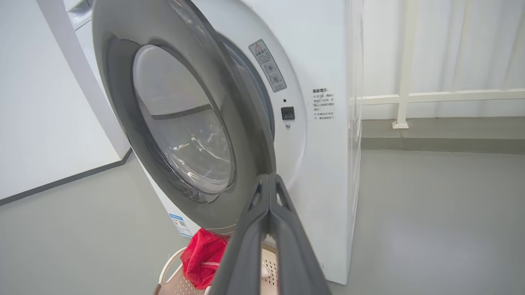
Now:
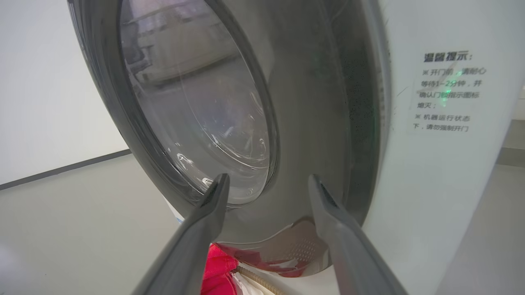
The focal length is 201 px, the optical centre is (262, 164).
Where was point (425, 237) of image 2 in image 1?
[331, 173]
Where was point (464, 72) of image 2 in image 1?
[327, 95]
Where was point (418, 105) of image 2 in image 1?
[314, 109]
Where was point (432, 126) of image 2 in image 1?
[321, 117]
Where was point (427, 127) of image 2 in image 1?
[319, 118]
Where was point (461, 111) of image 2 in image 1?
[329, 110]
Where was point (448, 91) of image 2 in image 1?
[323, 103]
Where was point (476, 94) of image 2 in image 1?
[333, 103]
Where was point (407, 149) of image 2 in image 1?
[314, 129]
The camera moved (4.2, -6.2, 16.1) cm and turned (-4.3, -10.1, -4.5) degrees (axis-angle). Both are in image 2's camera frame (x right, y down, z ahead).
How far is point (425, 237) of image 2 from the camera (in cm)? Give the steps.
Same point in image 1: (331, 173)
Lens distortion: too large to triangulate
Depth by eye ≈ 17.0 cm
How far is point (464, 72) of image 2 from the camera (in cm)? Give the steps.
Same point in image 1: (327, 95)
Lens distortion: too large to triangulate
Depth by eye ≈ 10.4 cm
